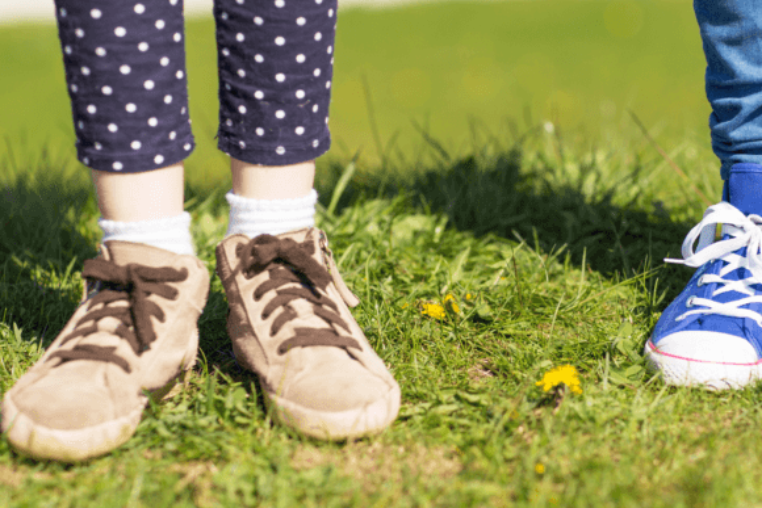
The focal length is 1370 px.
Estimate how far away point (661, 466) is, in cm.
72.7
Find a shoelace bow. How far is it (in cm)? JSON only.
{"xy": [756, 261], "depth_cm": 83.6}
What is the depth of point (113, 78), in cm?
74.1
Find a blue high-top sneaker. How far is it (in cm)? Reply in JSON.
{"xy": [740, 285], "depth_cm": 83.5}
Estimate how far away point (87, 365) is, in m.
0.74
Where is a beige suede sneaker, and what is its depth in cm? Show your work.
Location: (304, 336)
Opposite edges: (241, 234), (361, 433)
Span in the image = √((361 − 241)² + (433 − 234)²) = 232 px
Physical span ≈ 13.3 cm
Depth = focal length × physical span ÷ span in the image = 1370 × 13.3 ÷ 232 = 78.5 cm
